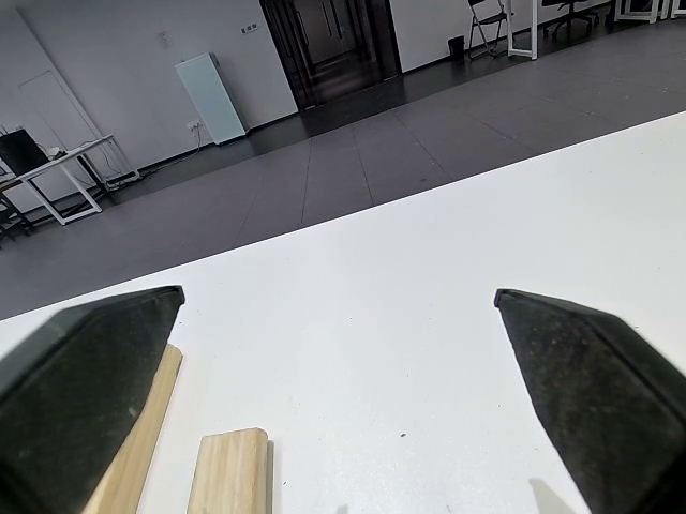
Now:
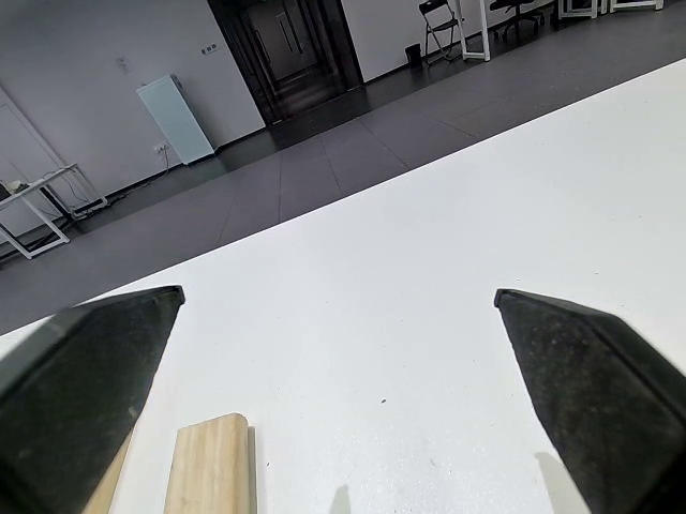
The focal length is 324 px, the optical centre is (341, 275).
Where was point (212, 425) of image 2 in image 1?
[235, 437]
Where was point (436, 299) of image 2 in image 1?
[467, 332]
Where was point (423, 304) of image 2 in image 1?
[453, 336]
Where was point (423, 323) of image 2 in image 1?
[452, 358]
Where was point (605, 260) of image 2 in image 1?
[654, 314]
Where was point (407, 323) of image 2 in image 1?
[435, 355]
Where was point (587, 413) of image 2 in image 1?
on the gripper
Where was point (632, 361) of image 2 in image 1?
on the gripper
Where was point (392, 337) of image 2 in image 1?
[418, 368]
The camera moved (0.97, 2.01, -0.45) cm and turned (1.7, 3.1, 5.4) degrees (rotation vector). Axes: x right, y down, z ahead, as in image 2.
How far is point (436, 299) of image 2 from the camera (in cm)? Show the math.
Match in image 1: (467, 332)
Lens distortion: small
Without the rotation = (467, 332) rotated by (-1.7, -3.1, -5.4) degrees = (453, 330)
Disparity in y = 330 − 299 = 31 px
Pixels from centre = 330 − 275 = 55 px
Depth = (focal length × move down − pixels from centre × move ahead) ÷ disparity = (324 × 2.01 − 55 × (-0.45)) ÷ 31 = (651.24 − (-24.75)) ÷ 31 = 675.99 ÷ 31 = 21.8 cm
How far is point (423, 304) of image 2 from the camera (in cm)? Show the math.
Match in image 1: (453, 336)
Lens distortion: small
Without the rotation = (453, 336) rotated by (-1.7, -3.1, -5.4) degrees = (440, 335)
Disparity in y = 335 − 304 = 31 px
Pixels from centre = 335 − 275 = 60 px
Depth = (focal length × move down − pixels from centre × move ahead) ÷ disparity = (324 × 2.01 − 60 × (-0.45)) ÷ 31 = (651.24 − (-27)) ÷ 31 = 678.24 ÷ 31 = 21.9 cm
